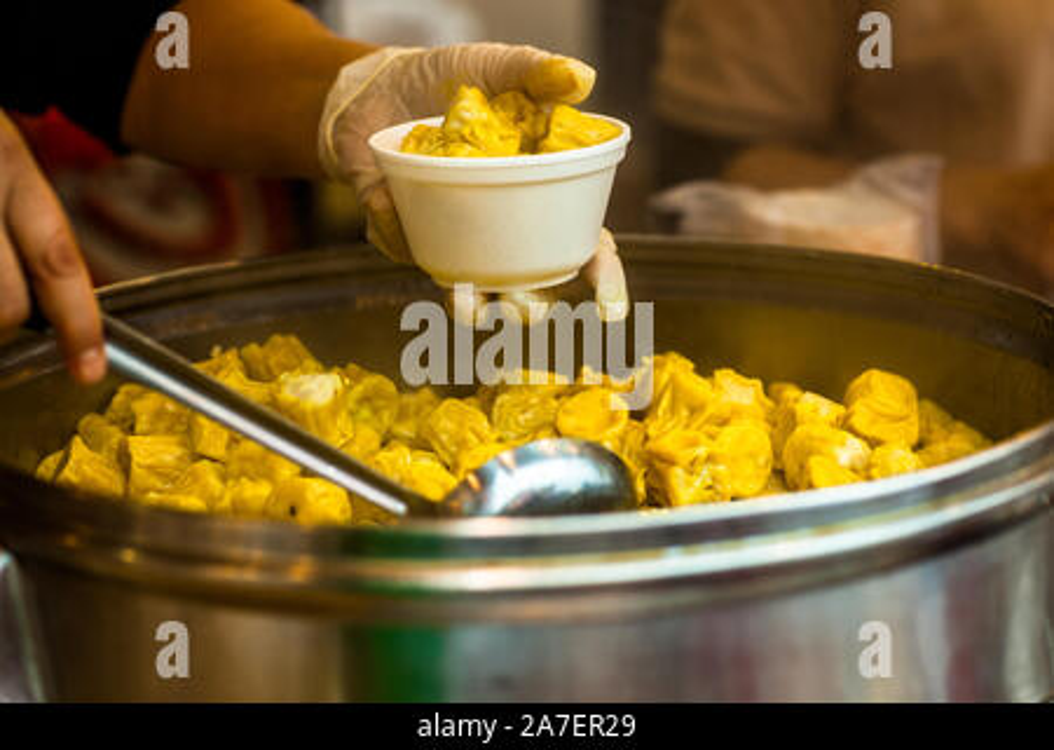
* **camera range to the metal ladle:** 83.5 cm
* **camera range to the point at <242, 303>:** 107.8 cm
* **camera range to the white latex glove:** 102.6 cm
